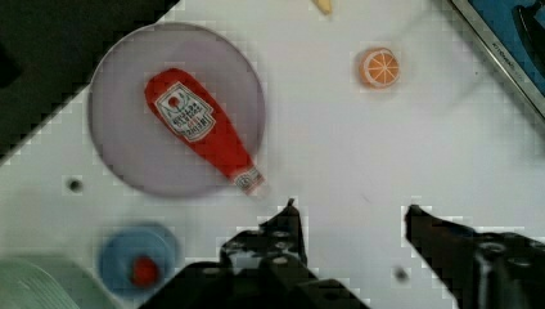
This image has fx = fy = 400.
- How much distance separates the camera from the round lilac-grey plate at x=122, y=161?
- 553 millimetres
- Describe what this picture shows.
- A dark gripper reaches over a white surface holding a plate with a red bottle on it, a blue bowl and a few other small items.
- How much distance separates the camera from the spot at x=197, y=177?
- 561 millimetres
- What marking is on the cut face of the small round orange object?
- Citrus segments with pale lines
- Is the spot at x=458, y=106 out past 1200 millimetres from the camera? Reply YES or NO.
- NO
- How far is the slim red plastic squeeze bottle at x=198, y=129 from me, looking through this camera?
- 522 millimetres
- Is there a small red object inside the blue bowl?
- Yes, a small red object is in the blue bowl.
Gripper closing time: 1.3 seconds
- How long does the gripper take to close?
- 1.3 seconds
